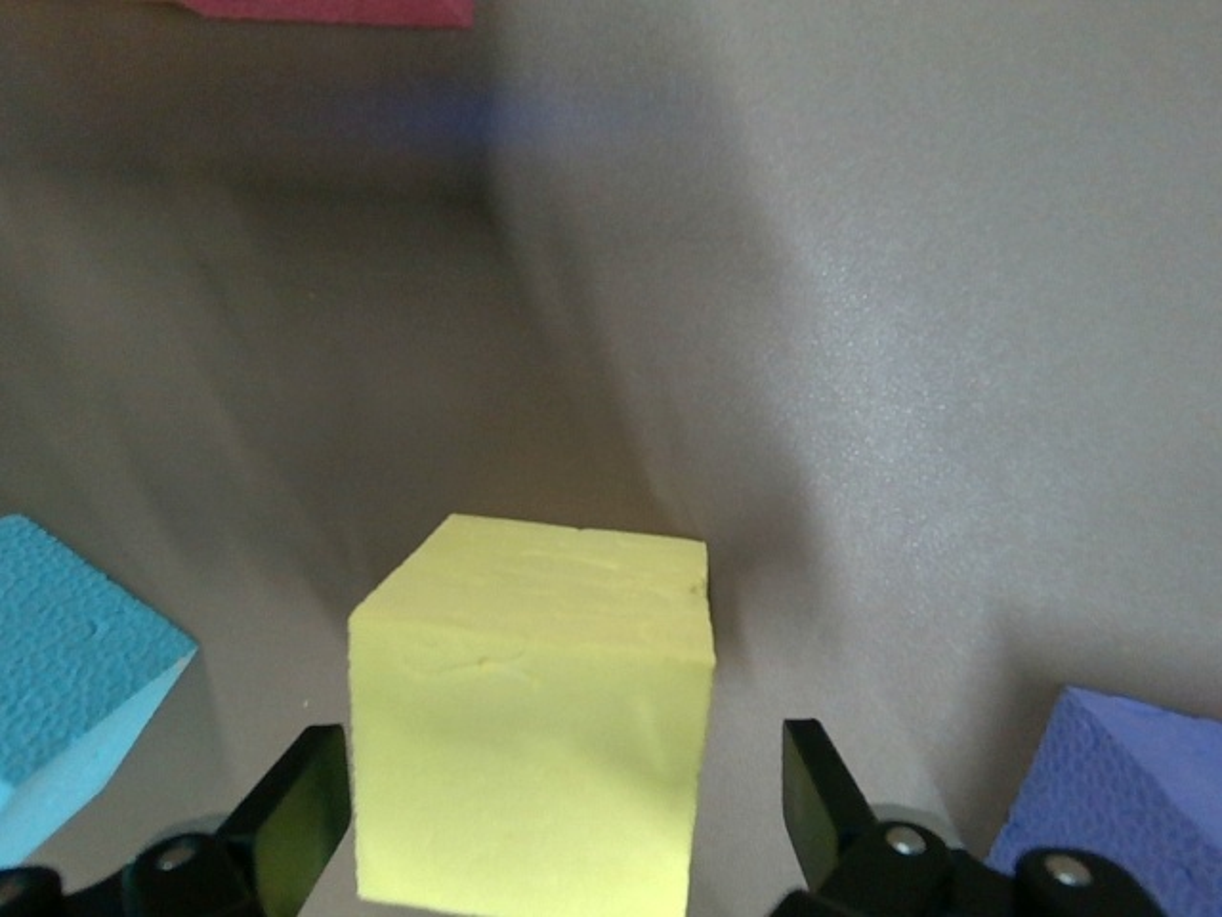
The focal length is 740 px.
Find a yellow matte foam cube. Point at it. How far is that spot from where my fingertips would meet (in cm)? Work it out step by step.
Where the fingertips would meet: at (566, 730), depth ≈ 16.4 cm
Yellow matte foam cube: at (531, 660), depth ≈ 11.7 cm
Ahead = object depth − fingertip depth = 11.7 − 16.4 = -4.7 cm
Right of the fingertips ≈ -0.2 cm
Down from the fingertips ≈ -2.8 cm
Total distance = √(ahead² + right² + down²) = √((-4.7)² + (-0.2)² + (-2.8)²) = 5.5 cm
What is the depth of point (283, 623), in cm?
19.0
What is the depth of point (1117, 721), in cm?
16.1
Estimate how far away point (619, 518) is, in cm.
17.4
